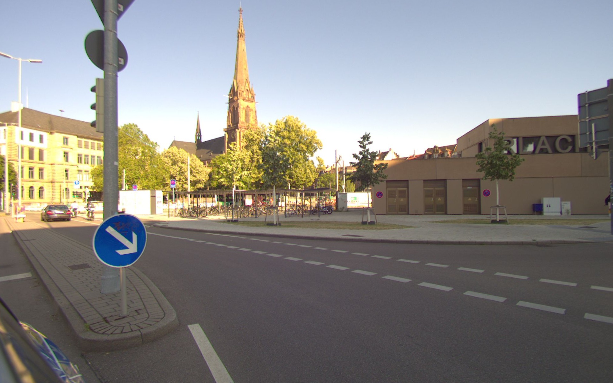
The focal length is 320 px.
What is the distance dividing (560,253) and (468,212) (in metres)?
18.6

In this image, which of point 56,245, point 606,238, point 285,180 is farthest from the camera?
point 285,180

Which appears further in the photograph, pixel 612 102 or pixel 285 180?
pixel 285 180

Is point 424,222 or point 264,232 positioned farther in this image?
point 424,222

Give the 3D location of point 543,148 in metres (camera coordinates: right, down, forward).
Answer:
(19.29, -3.22, 25.38)

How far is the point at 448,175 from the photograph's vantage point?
2600cm

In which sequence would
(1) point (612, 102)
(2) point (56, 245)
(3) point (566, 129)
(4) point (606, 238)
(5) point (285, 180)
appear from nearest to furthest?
(2) point (56, 245) < (4) point (606, 238) < (1) point (612, 102) < (5) point (285, 180) < (3) point (566, 129)

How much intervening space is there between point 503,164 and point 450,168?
302 inches

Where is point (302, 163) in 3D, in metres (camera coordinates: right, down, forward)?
(0.27, -6.18, 75.95)

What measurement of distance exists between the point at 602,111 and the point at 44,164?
10137cm

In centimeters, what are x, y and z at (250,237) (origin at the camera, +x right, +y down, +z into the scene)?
(-219, 194, 1358)

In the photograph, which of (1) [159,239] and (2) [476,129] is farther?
(2) [476,129]

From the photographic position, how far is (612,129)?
42.6 feet

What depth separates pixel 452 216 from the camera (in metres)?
24.6

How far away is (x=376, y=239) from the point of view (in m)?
11.4

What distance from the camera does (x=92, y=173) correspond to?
2998 inches

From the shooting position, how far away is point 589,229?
14.2 meters

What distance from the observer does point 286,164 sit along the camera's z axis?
1907 cm

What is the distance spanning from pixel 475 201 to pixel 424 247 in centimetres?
1891

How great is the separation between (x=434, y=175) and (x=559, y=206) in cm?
910

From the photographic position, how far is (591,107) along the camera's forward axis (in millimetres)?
13873

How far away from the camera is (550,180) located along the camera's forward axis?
24583mm

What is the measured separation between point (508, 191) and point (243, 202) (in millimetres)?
39984
